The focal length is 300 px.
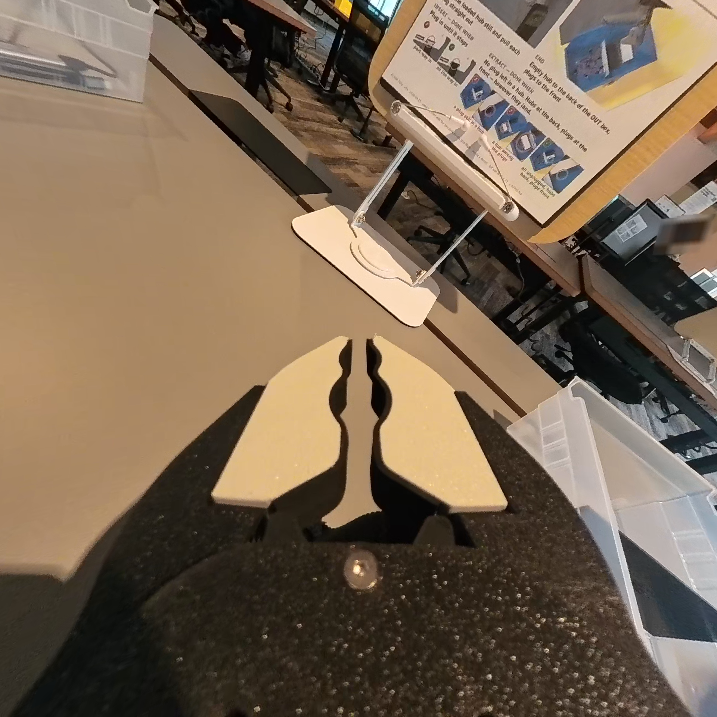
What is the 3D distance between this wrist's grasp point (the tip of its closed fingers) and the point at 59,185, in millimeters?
319

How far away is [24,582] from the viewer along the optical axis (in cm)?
13.4

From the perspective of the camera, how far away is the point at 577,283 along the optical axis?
145.9cm

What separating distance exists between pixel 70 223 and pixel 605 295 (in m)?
1.74

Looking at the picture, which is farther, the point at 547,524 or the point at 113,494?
the point at 113,494

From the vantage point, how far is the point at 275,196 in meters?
0.43

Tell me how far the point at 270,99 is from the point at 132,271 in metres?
3.42

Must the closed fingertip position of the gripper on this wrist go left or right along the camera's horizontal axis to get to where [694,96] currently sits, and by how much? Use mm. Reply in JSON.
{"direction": "right", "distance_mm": 325}

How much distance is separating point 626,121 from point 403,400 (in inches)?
17.05

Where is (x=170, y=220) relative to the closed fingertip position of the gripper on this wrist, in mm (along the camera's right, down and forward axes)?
(-189, -131, 158)

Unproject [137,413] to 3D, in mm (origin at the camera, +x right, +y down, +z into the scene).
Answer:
(-142, 35, 193)

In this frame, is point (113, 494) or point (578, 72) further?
point (578, 72)

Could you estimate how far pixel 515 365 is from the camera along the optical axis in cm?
49.8

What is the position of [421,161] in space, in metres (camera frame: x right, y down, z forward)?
(0.304, -0.946, 1.445)

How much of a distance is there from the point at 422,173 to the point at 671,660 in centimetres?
174.3

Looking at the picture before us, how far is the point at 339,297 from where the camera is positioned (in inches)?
14.49

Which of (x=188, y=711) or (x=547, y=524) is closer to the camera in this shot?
(x=188, y=711)

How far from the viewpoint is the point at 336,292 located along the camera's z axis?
370 millimetres

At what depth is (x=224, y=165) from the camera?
40.8 centimetres

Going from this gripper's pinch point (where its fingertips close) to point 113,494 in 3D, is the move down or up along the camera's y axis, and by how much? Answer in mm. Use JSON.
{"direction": "down", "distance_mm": 83}

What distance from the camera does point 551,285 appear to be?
11.173 ft

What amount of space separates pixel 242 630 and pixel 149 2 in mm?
558

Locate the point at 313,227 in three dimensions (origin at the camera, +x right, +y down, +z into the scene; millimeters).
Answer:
(-63, -183, 421)

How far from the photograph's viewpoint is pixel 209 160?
39.7cm

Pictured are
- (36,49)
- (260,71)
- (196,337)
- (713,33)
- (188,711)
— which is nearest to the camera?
(188,711)

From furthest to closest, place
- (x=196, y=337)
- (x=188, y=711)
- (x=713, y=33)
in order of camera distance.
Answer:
(x=713, y=33) → (x=196, y=337) → (x=188, y=711)

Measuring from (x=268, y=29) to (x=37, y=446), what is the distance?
2.83 meters
